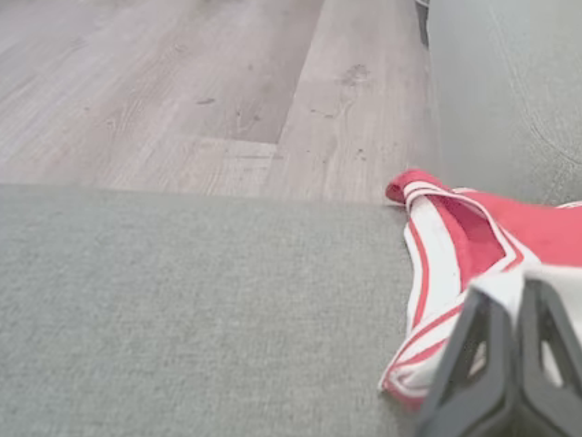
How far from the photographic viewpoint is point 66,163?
1144 millimetres

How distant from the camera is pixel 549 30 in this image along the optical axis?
73.5cm

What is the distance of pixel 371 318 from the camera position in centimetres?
28.5

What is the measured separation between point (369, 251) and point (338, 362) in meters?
0.09

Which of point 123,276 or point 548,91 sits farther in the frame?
point 548,91

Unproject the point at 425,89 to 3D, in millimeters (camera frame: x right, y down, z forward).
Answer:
(290, -288, 1487)

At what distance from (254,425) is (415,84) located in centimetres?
135.5

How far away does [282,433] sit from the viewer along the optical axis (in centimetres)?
23.5

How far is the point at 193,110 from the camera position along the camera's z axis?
1.32m

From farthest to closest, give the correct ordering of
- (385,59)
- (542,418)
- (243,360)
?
1. (385,59)
2. (243,360)
3. (542,418)

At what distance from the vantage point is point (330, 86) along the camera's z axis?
4.787 ft

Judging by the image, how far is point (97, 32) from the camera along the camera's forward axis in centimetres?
162.2

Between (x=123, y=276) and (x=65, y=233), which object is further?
(x=65, y=233)

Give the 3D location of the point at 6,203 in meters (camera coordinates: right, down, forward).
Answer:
(-0.136, -0.007, 0.389)

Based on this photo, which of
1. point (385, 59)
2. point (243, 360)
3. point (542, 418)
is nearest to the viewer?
point (542, 418)

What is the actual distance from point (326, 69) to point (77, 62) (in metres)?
0.47

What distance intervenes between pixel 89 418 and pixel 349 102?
1.20 m

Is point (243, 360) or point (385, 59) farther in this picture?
point (385, 59)

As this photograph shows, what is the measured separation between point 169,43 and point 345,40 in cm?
40.0

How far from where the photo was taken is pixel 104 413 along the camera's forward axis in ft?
0.81

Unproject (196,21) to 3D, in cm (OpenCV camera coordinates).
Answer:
(-20.7, -46.2, 172.7)

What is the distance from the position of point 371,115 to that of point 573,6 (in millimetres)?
577

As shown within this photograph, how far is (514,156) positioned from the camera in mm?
579
